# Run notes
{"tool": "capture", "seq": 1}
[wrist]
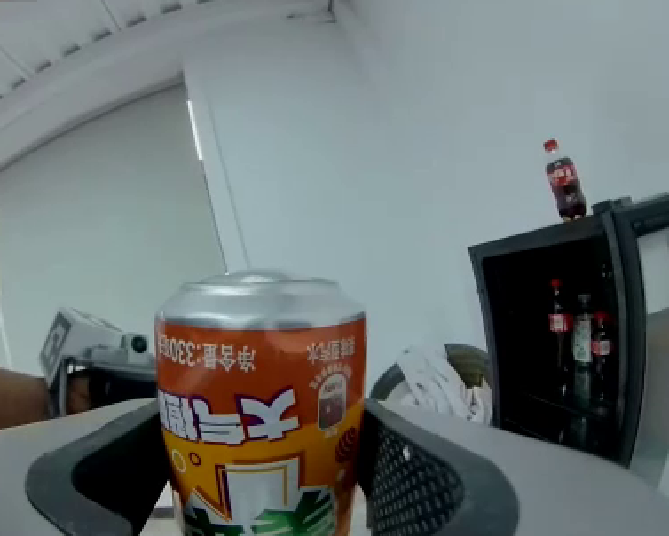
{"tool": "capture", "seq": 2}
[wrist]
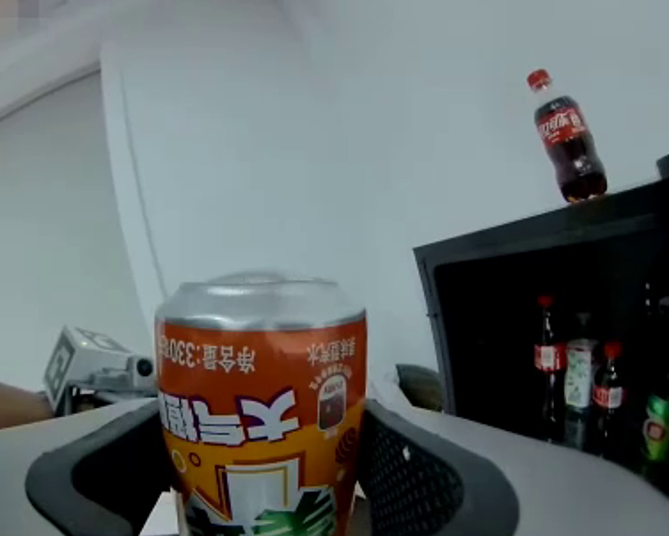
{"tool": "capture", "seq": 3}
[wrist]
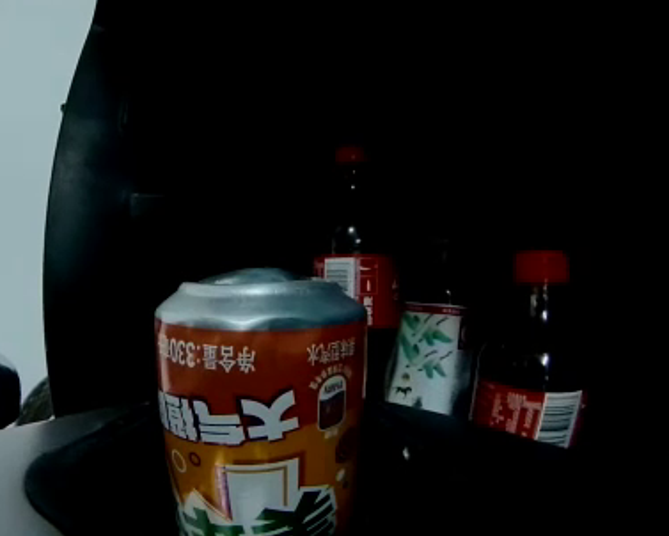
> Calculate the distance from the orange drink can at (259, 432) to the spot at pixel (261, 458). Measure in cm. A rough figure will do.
1cm
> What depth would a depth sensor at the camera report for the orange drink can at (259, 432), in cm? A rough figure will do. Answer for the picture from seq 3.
6cm
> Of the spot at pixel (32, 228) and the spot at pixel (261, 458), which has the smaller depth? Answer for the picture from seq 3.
the spot at pixel (261, 458)
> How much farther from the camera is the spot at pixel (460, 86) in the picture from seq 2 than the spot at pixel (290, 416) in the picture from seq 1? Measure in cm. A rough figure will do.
60cm
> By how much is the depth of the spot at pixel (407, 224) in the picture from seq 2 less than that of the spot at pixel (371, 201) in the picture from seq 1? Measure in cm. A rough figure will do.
33cm
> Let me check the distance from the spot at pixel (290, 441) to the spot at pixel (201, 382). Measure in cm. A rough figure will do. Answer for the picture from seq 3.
3cm
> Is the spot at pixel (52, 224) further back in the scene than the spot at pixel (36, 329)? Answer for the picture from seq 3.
no
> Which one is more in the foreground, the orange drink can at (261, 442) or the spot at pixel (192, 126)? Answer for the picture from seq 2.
the orange drink can at (261, 442)
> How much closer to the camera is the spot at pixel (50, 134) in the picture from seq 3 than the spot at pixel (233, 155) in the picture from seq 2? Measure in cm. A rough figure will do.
56cm
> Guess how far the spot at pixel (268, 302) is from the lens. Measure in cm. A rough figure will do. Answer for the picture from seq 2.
6cm
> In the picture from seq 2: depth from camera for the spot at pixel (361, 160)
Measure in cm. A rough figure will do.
112cm
